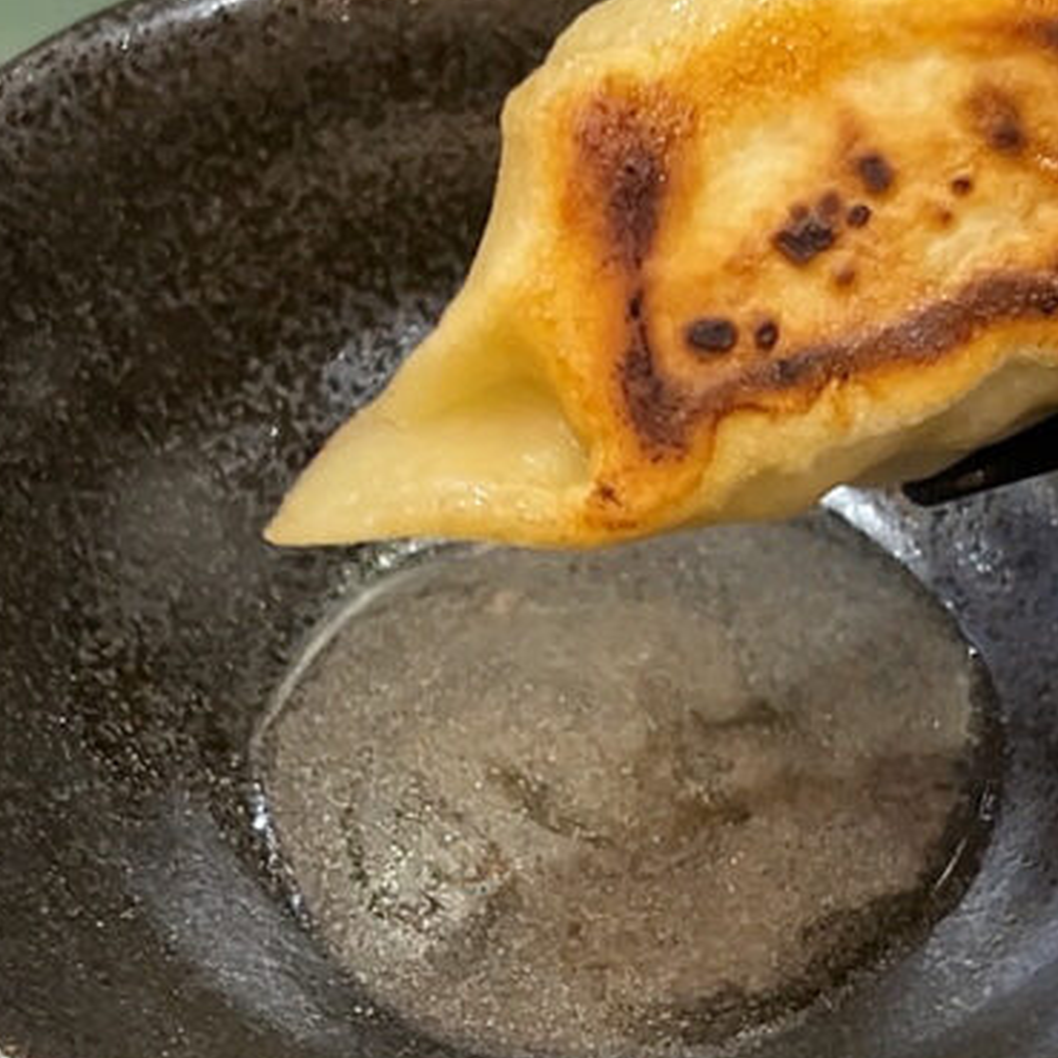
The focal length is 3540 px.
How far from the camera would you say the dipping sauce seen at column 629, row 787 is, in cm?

roughly 25.7 centimetres

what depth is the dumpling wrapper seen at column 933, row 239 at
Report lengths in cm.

roughly 22.6 centimetres

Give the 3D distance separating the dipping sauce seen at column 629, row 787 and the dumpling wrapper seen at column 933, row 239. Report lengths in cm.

roughly 5.4 centimetres

